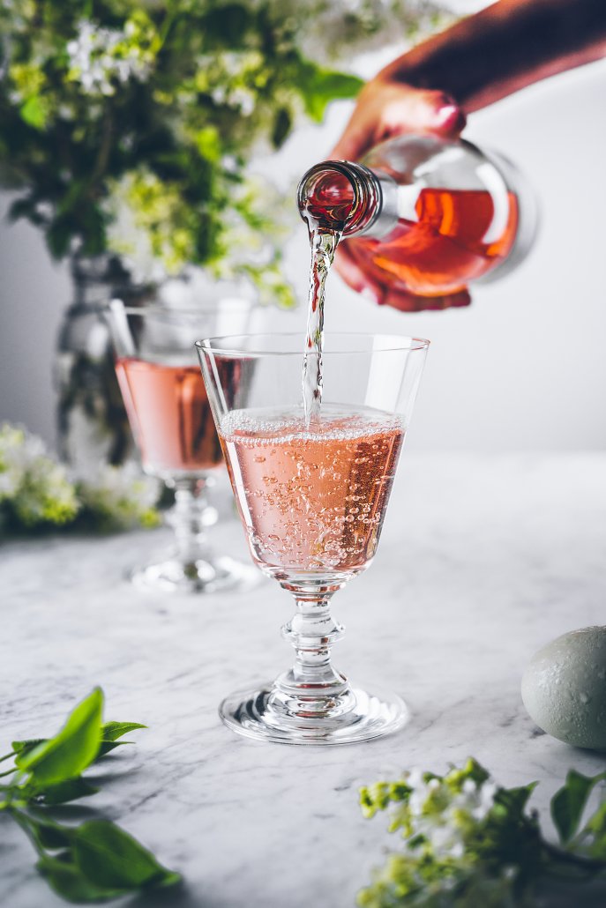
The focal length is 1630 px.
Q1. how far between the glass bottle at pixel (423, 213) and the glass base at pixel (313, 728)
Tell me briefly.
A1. I get 219 millimeters.

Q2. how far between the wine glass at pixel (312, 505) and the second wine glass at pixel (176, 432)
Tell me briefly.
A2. I get 218 millimeters.

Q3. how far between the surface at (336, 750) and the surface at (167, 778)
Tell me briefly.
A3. I get 62 millimeters.

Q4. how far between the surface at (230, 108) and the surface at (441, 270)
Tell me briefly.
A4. I get 246 millimeters.

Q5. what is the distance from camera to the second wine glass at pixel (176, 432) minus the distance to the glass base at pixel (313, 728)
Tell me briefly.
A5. The second wine glass at pixel (176, 432) is farther by 192 millimeters.

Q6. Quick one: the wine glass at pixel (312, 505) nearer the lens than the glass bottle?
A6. Yes

